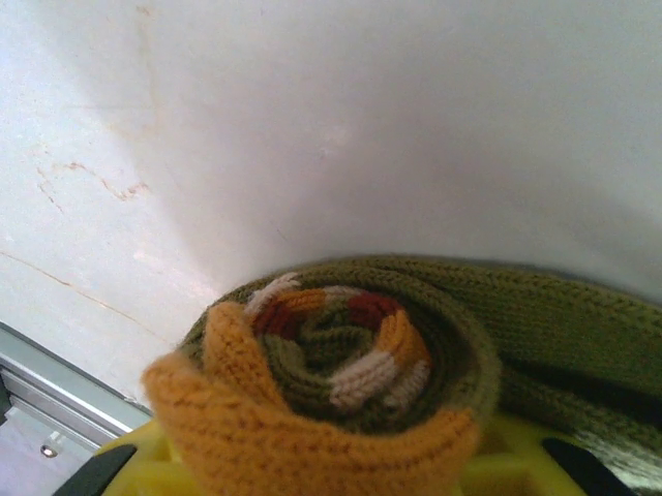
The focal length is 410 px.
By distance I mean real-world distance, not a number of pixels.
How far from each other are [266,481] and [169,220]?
0.203ft

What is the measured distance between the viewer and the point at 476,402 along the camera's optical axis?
0.063m

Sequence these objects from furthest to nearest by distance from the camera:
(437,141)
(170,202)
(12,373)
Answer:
(12,373) > (170,202) > (437,141)

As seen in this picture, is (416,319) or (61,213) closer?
(416,319)

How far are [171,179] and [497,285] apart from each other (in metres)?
0.066

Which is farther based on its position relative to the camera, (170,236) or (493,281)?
(170,236)

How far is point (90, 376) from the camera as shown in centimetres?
16.6

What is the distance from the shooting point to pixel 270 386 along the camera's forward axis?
0.064 metres

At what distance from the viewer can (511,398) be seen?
77mm

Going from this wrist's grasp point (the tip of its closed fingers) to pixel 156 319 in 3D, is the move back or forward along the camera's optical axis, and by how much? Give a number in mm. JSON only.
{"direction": "forward", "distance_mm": 24}

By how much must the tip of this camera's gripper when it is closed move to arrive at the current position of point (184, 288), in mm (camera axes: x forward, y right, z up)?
(11, -39, 24)

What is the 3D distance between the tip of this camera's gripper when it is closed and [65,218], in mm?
84

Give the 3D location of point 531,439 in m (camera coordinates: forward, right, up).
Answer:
(0.063, 0.031, -0.030)

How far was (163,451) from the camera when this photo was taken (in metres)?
0.062

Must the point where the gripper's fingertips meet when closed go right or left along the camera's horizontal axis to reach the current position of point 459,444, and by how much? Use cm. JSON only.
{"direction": "right", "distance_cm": 1.7}

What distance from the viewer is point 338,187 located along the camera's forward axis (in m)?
0.070

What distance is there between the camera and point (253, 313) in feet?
0.248

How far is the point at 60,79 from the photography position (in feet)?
0.259

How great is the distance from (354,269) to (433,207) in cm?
2.0

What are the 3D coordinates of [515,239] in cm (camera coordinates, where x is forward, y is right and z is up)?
(6.4, 2.9, 0.1)

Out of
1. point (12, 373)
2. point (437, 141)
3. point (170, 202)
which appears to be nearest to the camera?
point (437, 141)

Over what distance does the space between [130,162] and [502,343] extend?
82 mm

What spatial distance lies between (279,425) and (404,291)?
3.4cm

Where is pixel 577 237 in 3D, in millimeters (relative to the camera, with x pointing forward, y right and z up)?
(60, 37, 2)

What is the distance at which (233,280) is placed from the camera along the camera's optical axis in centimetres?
9.5
